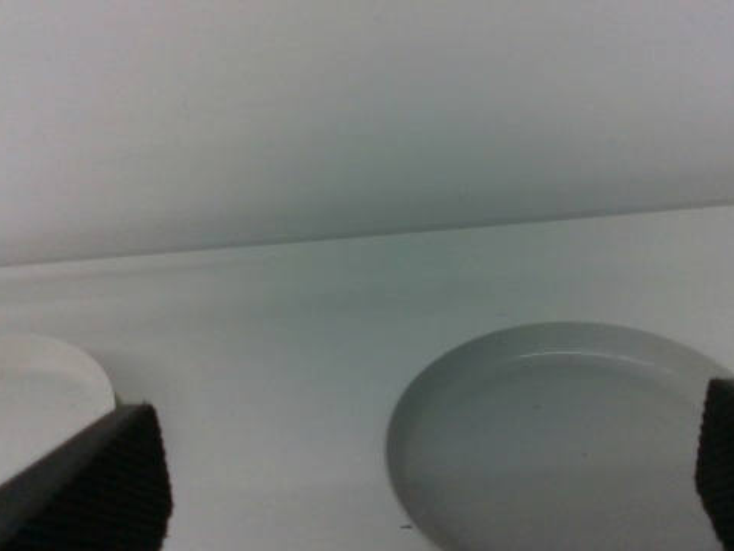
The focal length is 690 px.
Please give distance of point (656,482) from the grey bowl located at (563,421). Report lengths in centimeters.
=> I'd say 5.8 cm.
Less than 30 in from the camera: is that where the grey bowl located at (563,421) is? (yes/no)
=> Yes
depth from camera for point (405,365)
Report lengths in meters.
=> Close to 0.433 m.
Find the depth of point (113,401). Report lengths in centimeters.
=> I'd say 42.2 cm.
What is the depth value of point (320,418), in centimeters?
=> 39.7 cm.
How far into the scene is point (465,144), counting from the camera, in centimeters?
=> About 61.4 cm.
